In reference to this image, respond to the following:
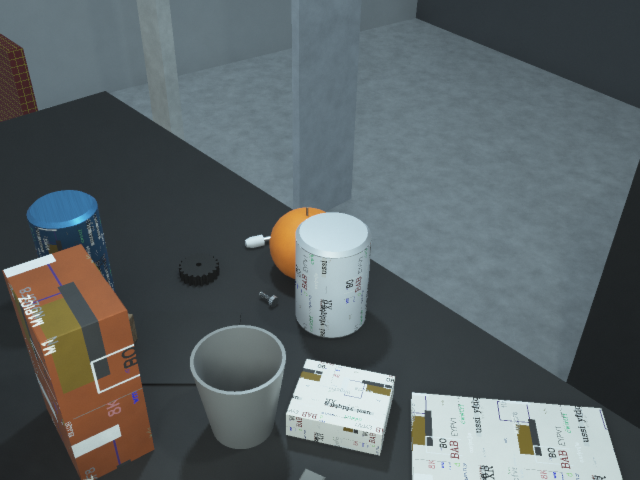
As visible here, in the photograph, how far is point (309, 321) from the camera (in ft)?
2.28

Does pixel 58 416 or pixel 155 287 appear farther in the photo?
pixel 155 287

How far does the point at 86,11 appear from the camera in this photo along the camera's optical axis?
317.1cm

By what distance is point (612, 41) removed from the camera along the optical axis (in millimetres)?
3380

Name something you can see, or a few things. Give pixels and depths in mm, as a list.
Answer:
- can (332, 274): 650 mm
- cup (236, 371): 616 mm

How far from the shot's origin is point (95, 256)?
0.69 m

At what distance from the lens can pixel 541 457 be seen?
57.9 centimetres

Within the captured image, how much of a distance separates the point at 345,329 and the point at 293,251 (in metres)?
0.10

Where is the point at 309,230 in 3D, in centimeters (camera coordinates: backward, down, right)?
(-66.6, -0.9, -1.0)

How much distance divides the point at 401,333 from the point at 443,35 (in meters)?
3.77

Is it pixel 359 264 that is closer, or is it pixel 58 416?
pixel 58 416

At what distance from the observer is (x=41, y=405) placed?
0.63 meters

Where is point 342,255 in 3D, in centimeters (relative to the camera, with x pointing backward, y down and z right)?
(-64.0, 1.4, 2.1)

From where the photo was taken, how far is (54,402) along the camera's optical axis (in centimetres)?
52.8

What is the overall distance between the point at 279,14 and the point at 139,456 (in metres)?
3.52

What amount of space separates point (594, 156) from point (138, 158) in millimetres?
2472

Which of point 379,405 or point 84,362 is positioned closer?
point 84,362

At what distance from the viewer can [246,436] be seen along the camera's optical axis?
579 mm
